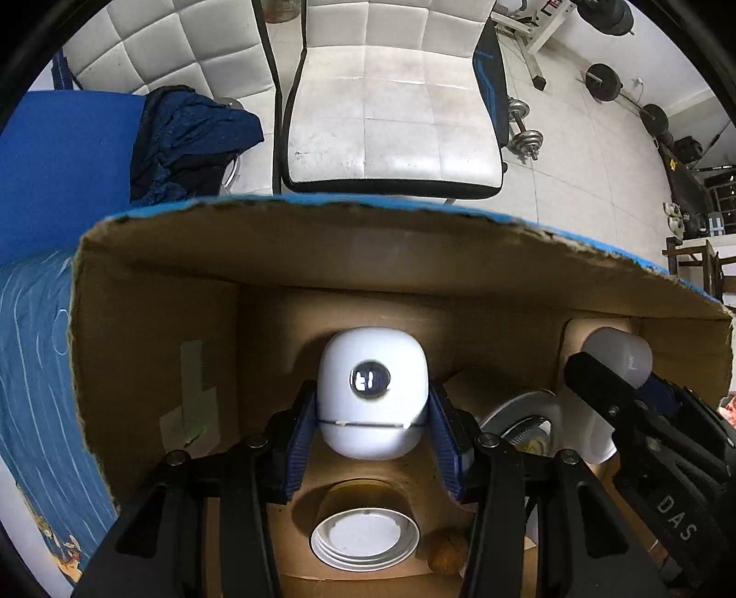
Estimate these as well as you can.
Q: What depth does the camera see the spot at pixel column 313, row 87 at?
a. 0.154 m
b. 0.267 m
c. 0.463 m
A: c
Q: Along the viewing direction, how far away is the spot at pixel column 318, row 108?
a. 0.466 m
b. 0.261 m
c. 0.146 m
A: a
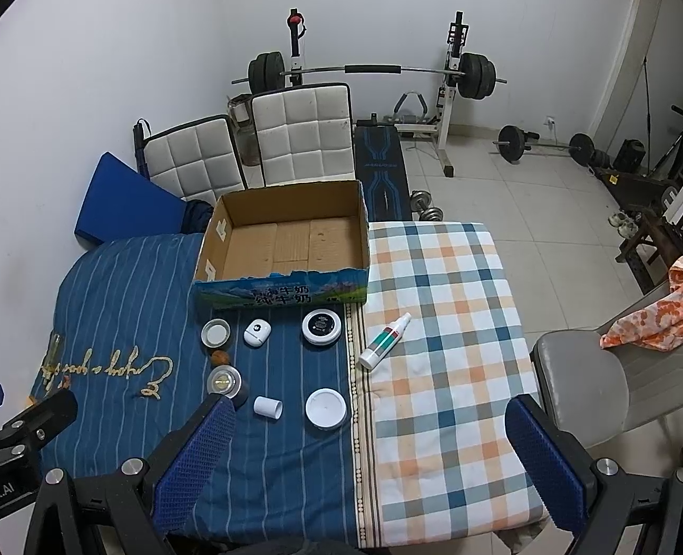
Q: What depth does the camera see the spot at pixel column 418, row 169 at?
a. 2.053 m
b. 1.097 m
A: a
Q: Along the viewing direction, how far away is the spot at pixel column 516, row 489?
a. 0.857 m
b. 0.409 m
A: b
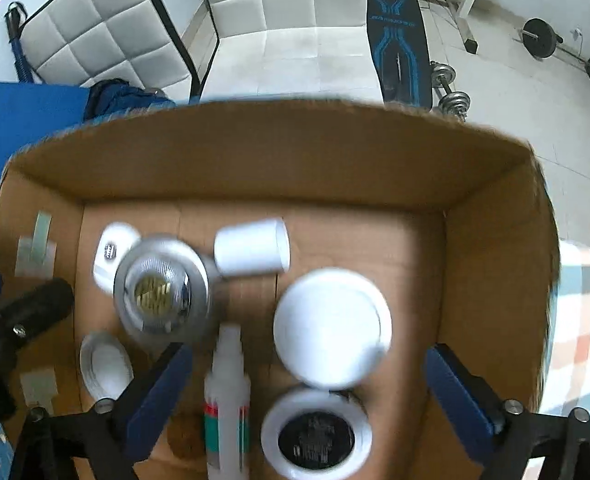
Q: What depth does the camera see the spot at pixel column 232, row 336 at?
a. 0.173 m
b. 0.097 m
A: a
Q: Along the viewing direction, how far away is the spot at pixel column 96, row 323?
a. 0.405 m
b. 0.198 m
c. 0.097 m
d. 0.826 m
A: b
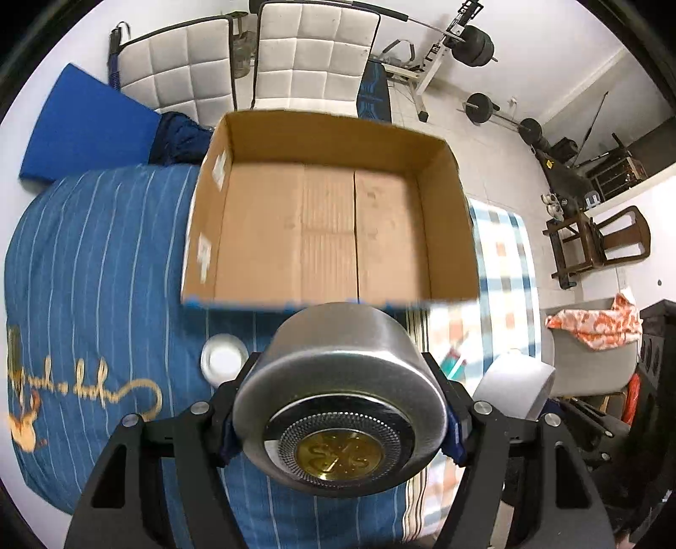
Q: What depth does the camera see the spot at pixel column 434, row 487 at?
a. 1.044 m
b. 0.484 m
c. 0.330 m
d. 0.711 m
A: c
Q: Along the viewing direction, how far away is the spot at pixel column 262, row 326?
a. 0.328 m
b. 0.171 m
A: a
